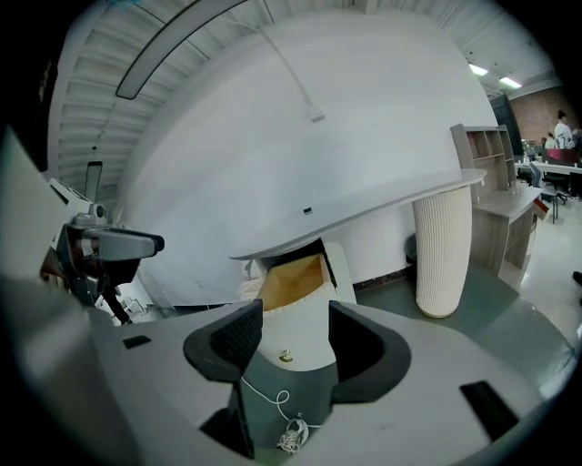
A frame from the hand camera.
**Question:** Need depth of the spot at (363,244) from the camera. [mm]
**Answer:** About 896 mm from the camera.

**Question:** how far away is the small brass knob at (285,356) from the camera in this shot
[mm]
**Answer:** It's roughly 223 mm from the lens.

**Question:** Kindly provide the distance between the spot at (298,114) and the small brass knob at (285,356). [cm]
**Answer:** I'd say 114.7 cm.

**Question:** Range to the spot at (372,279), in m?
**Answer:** It's 0.954 m away.

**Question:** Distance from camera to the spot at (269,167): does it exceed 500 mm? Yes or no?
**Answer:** Yes.

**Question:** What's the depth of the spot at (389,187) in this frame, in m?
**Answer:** It's 0.546 m away.

